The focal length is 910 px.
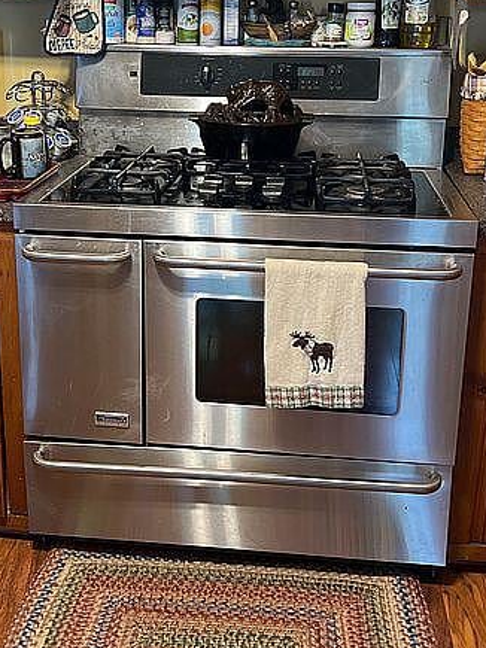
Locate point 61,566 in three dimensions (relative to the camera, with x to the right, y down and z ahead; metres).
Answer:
(-0.44, 0.59, 2.29)

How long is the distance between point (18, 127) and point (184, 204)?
0.64m

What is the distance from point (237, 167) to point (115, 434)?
0.70m

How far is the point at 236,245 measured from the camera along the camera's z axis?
1994mm

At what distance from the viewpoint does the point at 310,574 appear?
230 cm

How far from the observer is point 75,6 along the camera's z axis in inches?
91.6

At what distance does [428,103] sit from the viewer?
2373 millimetres

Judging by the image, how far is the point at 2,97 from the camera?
2.64 metres

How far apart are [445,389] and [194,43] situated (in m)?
1.11

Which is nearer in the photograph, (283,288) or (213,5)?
(283,288)

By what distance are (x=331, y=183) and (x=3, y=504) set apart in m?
1.15

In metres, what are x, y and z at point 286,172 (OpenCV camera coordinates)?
(0.11, -0.36, 2.17)

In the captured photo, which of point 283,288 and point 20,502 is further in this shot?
point 20,502

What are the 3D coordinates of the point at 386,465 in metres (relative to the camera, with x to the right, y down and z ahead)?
(0.33, 0.32, 2.17)

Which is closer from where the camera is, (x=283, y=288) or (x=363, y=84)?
(x=283, y=288)

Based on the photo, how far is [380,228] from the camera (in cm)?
195

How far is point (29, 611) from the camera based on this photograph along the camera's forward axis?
2.13 metres

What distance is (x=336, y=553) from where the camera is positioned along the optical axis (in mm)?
2265

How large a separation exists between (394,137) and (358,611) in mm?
1183

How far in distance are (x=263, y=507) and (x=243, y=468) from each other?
0.37ft

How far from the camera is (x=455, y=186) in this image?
7.43 ft
